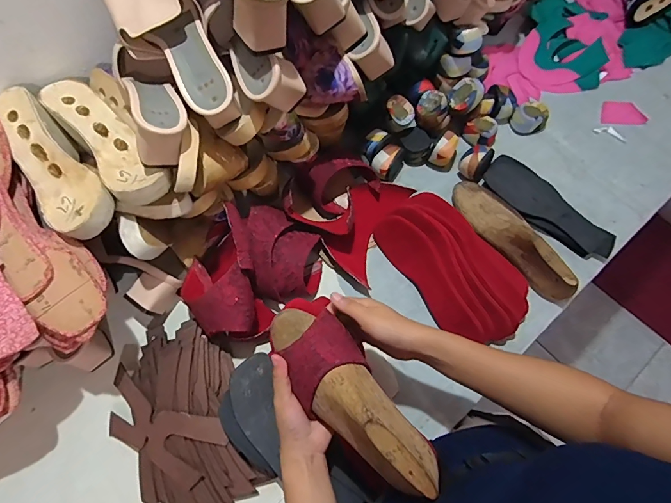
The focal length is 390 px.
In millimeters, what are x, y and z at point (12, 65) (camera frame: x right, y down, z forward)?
(-409, -236, 493)

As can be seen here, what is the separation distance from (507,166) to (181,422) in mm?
647

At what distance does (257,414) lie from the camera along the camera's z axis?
0.511 metres

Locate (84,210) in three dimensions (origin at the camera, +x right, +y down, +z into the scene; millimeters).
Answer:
(-300, -48, 464)

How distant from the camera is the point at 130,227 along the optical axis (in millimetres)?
501

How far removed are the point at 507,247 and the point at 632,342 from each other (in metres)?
1.068

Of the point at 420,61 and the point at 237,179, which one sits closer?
the point at 237,179

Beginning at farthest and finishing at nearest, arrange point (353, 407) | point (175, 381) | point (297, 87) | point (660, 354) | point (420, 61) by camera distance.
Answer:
1. point (660, 354)
2. point (420, 61)
3. point (175, 381)
4. point (297, 87)
5. point (353, 407)

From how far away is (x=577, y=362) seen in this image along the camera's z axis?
1327 millimetres

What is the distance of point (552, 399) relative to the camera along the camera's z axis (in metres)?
0.379

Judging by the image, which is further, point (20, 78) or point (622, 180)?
point (622, 180)

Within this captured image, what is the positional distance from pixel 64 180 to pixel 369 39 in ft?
1.460

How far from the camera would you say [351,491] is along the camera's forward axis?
1.646 feet

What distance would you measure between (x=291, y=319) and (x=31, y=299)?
30.0 centimetres

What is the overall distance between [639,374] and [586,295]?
1.040ft

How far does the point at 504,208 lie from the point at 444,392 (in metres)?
0.306

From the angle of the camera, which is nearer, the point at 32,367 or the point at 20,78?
the point at 20,78

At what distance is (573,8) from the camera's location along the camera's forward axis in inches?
32.69

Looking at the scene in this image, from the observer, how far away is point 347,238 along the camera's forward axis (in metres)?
0.635

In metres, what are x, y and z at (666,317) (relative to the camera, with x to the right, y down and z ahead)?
(1.445, 0.290, 1.700)

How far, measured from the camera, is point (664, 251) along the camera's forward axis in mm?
1531

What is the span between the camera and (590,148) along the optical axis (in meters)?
0.726

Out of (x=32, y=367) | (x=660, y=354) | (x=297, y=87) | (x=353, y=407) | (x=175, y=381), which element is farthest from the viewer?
(x=660, y=354)
